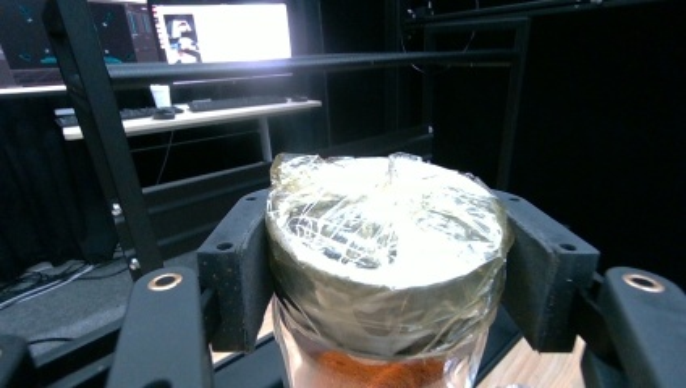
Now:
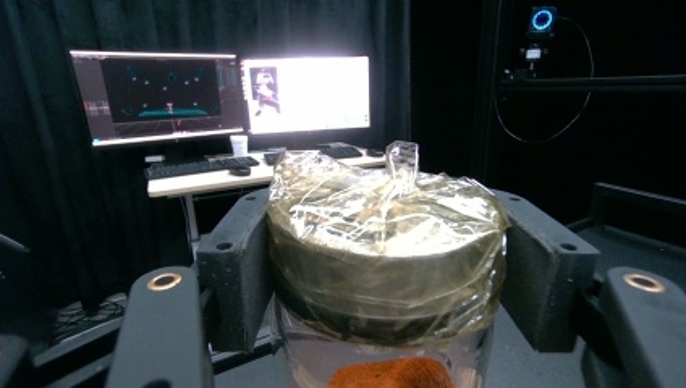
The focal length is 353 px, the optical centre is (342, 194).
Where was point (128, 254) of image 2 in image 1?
[48, 217]
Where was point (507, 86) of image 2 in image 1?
[410, 24]
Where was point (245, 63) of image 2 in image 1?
[157, 10]
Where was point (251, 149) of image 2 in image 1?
[175, 101]
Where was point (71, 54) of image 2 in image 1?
out of view
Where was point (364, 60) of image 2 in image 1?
[282, 8]
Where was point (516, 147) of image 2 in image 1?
[422, 80]
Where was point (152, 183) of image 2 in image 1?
[68, 130]
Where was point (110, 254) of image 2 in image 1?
[26, 218]
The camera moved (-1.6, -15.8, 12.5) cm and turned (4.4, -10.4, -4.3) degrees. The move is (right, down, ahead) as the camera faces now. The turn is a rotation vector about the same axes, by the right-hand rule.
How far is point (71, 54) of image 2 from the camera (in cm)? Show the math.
Same point in image 1: out of view, so can't triangulate
Estimated depth ~ 140.2 cm
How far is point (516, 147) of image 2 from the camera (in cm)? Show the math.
Same point in image 1: (422, 80)
Lens distortion: small
Corrected for the turn = (422, 80) rotated by (-4.4, 10.4, 4.3) degrees = (498, 112)
Parallax in y = 112 - 147 = -35 px
Pixels from centre = 112 - 194 = -82 px
Depth = (focal length * move down - pixels from centre * move ahead) / parallax = (353 * (-15.8) - (-82) * 12.5) / (-35) = (-5577.4 - (-1025)) / (-35) = -4552.4 / (-35) = 130.1 cm
